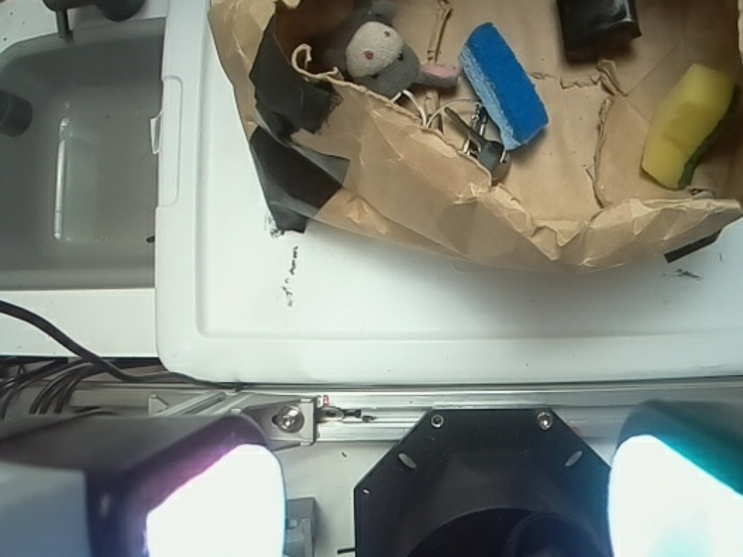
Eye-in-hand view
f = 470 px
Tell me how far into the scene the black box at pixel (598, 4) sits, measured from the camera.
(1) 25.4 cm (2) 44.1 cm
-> 1
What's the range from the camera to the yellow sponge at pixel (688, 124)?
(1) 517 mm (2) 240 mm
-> 2
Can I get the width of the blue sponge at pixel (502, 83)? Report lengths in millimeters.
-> 31 mm.
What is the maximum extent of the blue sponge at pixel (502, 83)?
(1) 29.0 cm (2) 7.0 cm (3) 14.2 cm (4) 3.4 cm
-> 2
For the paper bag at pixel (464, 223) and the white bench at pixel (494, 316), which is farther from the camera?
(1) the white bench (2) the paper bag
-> 1
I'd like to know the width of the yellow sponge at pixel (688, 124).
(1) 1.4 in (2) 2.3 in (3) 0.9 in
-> 1
